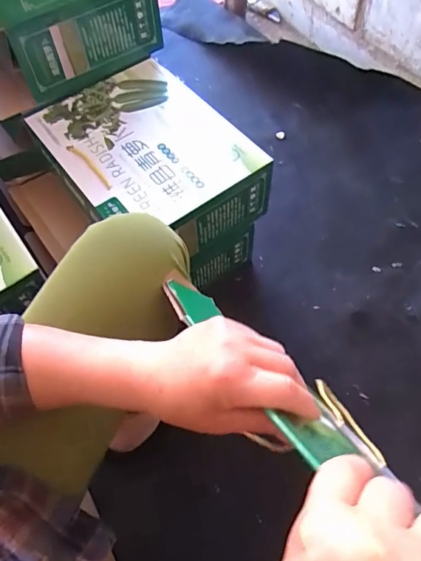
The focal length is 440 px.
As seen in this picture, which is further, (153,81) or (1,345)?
(153,81)

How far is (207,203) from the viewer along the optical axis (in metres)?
0.659

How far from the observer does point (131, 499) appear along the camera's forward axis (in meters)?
0.753

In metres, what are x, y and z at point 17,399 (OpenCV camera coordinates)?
(-0.154, 0.094, 0.350)

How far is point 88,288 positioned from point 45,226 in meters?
0.428

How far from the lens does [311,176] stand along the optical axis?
103.1 centimetres

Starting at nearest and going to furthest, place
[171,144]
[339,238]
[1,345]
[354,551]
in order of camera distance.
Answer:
[354,551], [1,345], [171,144], [339,238]

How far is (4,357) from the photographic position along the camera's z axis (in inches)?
13.62

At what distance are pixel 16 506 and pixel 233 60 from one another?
1.168m

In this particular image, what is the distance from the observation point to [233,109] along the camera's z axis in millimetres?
1182

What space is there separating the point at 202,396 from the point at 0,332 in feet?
0.608

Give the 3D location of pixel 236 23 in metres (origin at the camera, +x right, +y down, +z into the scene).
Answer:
(0.076, -0.749, 1.257)

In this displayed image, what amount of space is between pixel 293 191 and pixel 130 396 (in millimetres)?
788

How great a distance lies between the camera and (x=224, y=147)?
71.6cm

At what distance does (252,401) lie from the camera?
28.6 centimetres

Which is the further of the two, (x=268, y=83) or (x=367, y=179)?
(x=268, y=83)

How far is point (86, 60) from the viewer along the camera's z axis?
76.3 centimetres

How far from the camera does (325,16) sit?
122.9cm

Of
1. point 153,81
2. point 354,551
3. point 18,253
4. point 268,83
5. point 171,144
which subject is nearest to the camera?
point 354,551

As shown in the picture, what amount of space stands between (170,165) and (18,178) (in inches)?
13.92

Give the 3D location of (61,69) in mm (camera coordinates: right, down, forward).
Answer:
(-259, -368, 740)

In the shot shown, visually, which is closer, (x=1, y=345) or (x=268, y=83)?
(x=1, y=345)

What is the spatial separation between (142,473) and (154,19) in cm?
80.1
